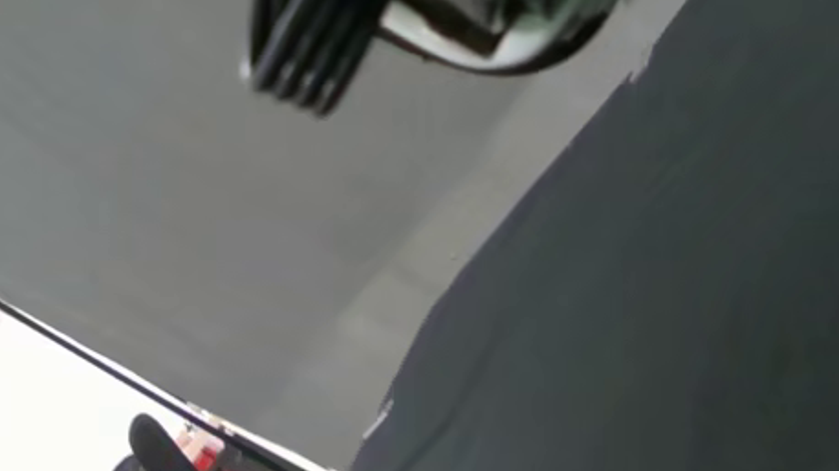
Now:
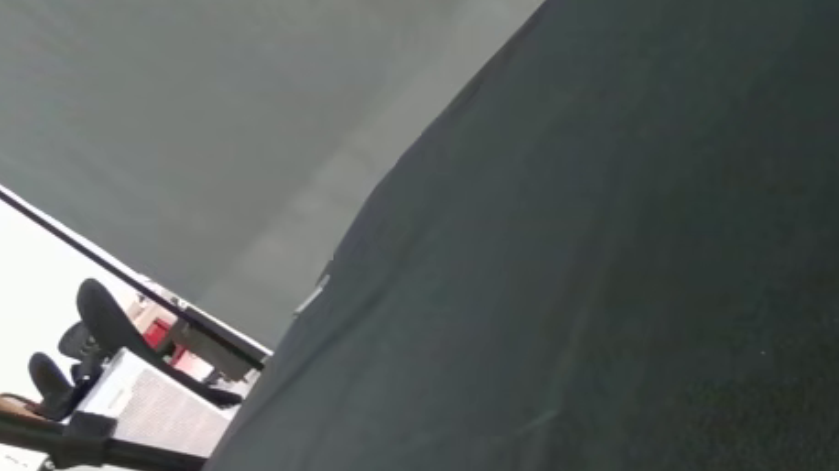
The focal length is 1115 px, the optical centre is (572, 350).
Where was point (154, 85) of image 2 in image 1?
[202, 224]
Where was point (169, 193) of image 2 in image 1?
[219, 326]
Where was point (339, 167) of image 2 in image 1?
[383, 289]
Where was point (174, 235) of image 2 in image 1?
[226, 366]
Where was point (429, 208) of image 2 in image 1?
[492, 331]
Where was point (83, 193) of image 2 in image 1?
[136, 332]
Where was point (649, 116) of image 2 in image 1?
[717, 238]
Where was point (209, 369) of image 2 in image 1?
out of view
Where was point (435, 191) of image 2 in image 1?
[495, 314]
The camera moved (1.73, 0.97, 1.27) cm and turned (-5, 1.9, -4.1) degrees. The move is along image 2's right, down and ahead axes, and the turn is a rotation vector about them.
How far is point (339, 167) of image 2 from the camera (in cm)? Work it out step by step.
In image 1: (383, 289)
Lens distortion: small
Without the rotation = (383, 289) rotated by (5, -1.9, 4.1) degrees = (351, 175)
Parallax in x = 351 − 339 = 12 px
Pixels from centre = 351 − 572 = -221 px
Depth = (focal length × move right − pixels from centre × move ahead) ÷ parallax = (1115 × 1.73 − (-221) × 1.27) ÷ 12 = (1928.95 − (-280.67)) ÷ 12 = 2209.62 ÷ 12 = 184.1 cm
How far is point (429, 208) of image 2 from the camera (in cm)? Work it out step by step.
In image 1: (492, 331)
Lens distortion: small
Without the rotation = (492, 331) rotated by (5, -1.9, 4.1) degrees = (459, 226)
Parallax in x = 459 − 429 = 30 px
Pixels from centre = 459 − 572 = -113 px
Depth = (focal length × move right − pixels from centre × move ahead) ÷ parallax = (1115 × 1.73 − (-113) × 1.27) ÷ 30 = (1928.95 − (-143.51)) ÷ 30 = 2072.46 ÷ 30 = 69.1 cm
